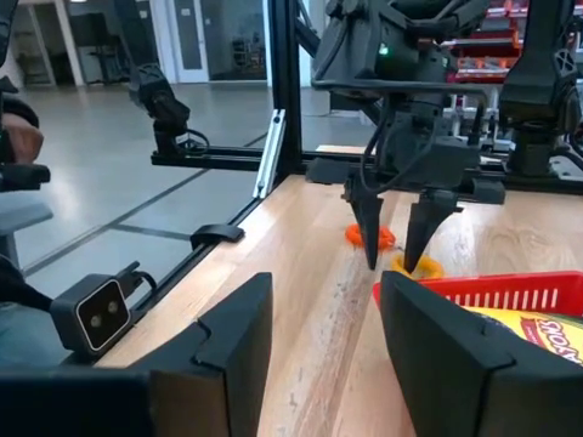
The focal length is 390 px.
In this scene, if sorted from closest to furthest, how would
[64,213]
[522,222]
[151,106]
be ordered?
1. [522,222]
2. [151,106]
3. [64,213]

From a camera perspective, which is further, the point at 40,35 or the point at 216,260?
the point at 40,35

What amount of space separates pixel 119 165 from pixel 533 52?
3496mm

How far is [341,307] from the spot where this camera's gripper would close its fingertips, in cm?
24.4

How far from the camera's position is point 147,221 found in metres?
2.393

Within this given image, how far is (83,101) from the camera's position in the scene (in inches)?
197.83

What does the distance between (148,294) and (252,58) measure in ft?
16.577

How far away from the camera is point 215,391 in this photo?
0.053 metres

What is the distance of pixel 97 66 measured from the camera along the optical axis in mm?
4901

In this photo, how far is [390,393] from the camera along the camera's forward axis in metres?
0.260

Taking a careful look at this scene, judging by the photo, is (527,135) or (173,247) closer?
(527,135)

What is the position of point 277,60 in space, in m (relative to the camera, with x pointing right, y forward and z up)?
(-0.021, 0.586, 0.237)

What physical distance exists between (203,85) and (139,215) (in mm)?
3270

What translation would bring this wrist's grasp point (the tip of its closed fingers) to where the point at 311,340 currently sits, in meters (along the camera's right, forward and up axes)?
(0.006, 0.199, -0.077)

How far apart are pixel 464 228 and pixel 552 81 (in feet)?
0.706

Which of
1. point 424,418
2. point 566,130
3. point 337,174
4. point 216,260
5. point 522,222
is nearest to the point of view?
point 424,418

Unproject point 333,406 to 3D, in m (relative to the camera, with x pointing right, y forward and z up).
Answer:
(0.027, 0.253, -0.121)

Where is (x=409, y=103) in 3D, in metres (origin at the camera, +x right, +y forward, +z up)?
(0.098, 0.326, 0.095)

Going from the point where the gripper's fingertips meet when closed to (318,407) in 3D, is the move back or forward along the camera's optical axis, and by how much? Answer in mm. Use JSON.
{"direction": "forward", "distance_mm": 144}

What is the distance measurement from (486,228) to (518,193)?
0.133m

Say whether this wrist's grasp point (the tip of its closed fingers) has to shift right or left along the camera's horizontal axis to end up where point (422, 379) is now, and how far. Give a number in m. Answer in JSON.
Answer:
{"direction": "right", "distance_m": 0.017}

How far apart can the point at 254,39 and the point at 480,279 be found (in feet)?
16.879

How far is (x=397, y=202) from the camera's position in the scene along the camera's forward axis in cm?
54.2

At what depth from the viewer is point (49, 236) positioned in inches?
89.81

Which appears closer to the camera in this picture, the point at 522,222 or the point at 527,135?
the point at 522,222

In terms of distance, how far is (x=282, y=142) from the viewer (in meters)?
0.633

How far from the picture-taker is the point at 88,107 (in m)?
4.981
